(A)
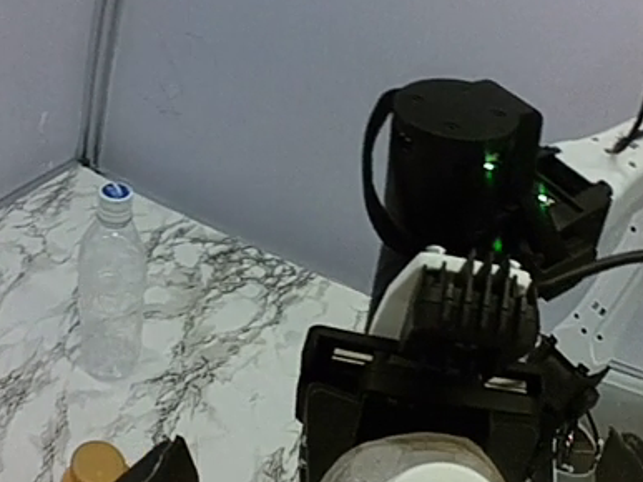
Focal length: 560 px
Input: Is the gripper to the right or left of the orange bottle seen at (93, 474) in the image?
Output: right
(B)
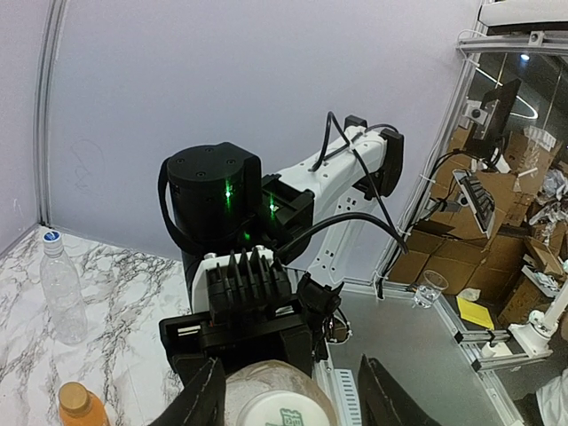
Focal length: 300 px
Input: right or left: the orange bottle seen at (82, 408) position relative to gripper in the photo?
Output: left
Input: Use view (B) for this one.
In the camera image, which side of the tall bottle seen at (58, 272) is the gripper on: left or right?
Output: right
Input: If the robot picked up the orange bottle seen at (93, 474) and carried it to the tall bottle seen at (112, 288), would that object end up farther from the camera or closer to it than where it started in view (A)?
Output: farther
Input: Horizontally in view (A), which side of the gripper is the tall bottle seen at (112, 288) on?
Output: left
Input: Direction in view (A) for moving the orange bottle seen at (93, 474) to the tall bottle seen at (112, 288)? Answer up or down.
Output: up
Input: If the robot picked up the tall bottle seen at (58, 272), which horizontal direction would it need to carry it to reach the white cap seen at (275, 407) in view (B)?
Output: right
